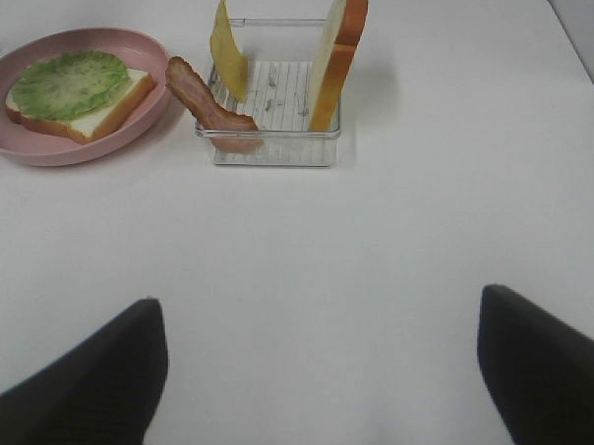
Query: Please report the left/right offset of the bacon at (184, 83) from the gripper. Use millimetres.
Result: left by 107
Query: Do the fingers need to come up or go down in the wrist cam's view to aim at the bacon at (184, 83)?
Result: up
Query: depth of the bacon at (184, 83)
Use millimetres. Digits only.
Result: 431
